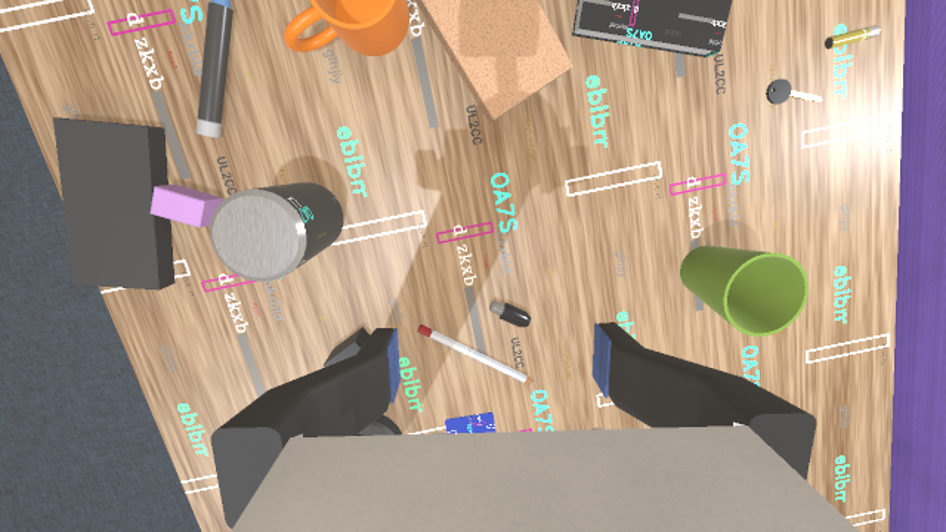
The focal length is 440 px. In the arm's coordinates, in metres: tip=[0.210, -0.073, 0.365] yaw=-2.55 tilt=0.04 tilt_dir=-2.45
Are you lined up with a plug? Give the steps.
Plug: pixel (510, 314)
Going straight down, the gripper lands at: (467, 235)
Offset right in the picture ≈ 0.041 m
Offset up in the picture ≈ -0.078 m
Picture right, in the arm's axes = (cos(yaw), sin(yaw)) = (cos(-2.55), sin(-2.55)) = (-0.830, -0.558)
Picture up, in the arm's axes = (-sin(yaw), cos(yaw)) = (0.558, -0.830)
Move = offset right × picture right + offset up × picture up = 0.041 × (-0.830, -0.558) + (-0.078) × (0.558, -0.830) = (-0.078, 0.042) m
New position = tip + move = (0.210, -0.073) + (-0.078, 0.042) = (0.132, -0.031) m
Distance to move = √((-0.078)² + 0.042²) = 0.089 m
Lined up (within 0.02 m)? 0.089 ≥ 0.02, so no
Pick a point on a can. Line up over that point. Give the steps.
Can: pixel (275, 228)
Going straight down, the gripper lands at: (467, 235)
Offset right in the picture ≈ -0.137 m
Offset up in the picture ≈ 0.029 m
Picture right, in the arm's axes = (cos(yaw), sin(yaw)) = (cos(-2.55), sin(-2.55)) = (-0.830, -0.558)
Picture up, in the arm's axes = (-sin(yaw), cos(yaw)) = (0.558, -0.830)
Move = offset right × picture right + offset up × picture up = -0.137 × (-0.830, -0.558) + 0.029 × (0.558, -0.830) = (0.130, 0.052) m
New position = tip + move = (0.210, -0.073) + (0.130, 0.052) = (0.340, -0.021) m
Distance to move = √(0.130² + 0.052²) = 0.140 m
Lined up before moving (within 0.02 m)? 0.140 ≥ 0.02, so no
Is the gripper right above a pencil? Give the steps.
Pencil: pixel (473, 353)
Going straight down, the gripper lands at: (467, 235)
Offset right in the picture ≈ 0.004 m
Offset up in the picture ≈ -0.123 m
Picture right, in the arm's axes = (cos(yaw), sin(yaw)) = (cos(-2.55), sin(-2.55)) = (-0.830, -0.558)
Picture up, in the arm's axes = (-sin(yaw), cos(yaw)) = (0.558, -0.830)
Move = offset right × picture right + offset up × picture up = 0.004 × (-0.830, -0.558) + (-0.123) × (0.558, -0.830) = (-0.072, 0.100) m
New position = tip + move = (0.210, -0.073) + (-0.072, 0.100) = (0.138, 0.027) m
Distance to move = √((-0.072)² + 0.100²) = 0.123 m
Lined up (within 0.02 m)? 0.123 ≥ 0.02, so no
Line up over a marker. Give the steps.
Marker: pixel (215, 68)
Going straight down, the gripper lands at: (467, 235)
Offset right in the picture ≈ -0.213 m
Offset up in the picture ≈ 0.153 m
Picture right, in the arm's axes = (cos(yaw), sin(yaw)) = (cos(-2.55), sin(-2.55)) = (-0.830, -0.558)
Picture up, in the arm's axes = (-sin(yaw), cos(yaw)) = (0.558, -0.830)
Move = offset right × picture right + offset up × picture up = -0.213 × (-0.830, -0.558) + 0.153 × (0.558, -0.830) = (0.262, -0.008) m
New position = tip + move = (0.210, -0.073) + (0.262, -0.008) = (0.472, -0.081) m
Distance to move = √(0.262² + (-0.008)²) = 0.262 m
Lined up before moving (within 0.02 m)? 0.262 ≥ 0.02, so no
